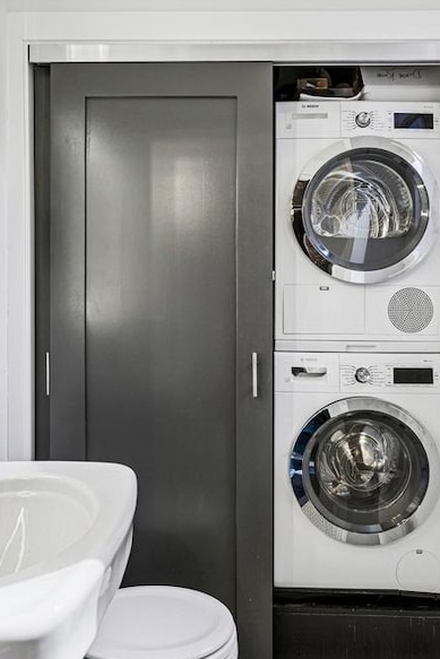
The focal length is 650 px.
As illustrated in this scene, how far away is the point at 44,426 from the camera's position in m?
2.28

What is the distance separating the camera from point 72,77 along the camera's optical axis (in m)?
2.26

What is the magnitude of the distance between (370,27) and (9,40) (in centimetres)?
120

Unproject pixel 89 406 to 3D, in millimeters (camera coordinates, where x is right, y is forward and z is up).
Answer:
(-454, 2251, -270)

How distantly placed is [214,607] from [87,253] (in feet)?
4.05

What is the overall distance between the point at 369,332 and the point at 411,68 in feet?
3.22

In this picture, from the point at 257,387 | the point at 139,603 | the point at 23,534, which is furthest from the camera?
the point at 257,387

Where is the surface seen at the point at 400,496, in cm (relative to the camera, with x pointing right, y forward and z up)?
(66, 234, -61)

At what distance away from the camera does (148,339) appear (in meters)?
2.25

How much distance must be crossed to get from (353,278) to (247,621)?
1255mm

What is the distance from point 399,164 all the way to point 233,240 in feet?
2.20

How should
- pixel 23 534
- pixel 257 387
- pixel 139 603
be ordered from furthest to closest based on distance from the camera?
1. pixel 257 387
2. pixel 139 603
3. pixel 23 534

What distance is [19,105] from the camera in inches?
87.8

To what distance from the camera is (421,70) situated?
8.07ft

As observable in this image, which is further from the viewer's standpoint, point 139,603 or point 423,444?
point 423,444

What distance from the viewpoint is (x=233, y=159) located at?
7.44 ft

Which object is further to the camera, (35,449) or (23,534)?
(35,449)

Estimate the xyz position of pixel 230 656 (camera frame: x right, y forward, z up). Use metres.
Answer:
(0.02, 1.55, -0.80)

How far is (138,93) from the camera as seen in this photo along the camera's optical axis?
225 centimetres

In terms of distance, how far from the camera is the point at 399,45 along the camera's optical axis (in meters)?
2.26

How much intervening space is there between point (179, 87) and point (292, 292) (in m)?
0.80

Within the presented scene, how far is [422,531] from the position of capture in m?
2.32

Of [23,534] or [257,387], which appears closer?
[23,534]
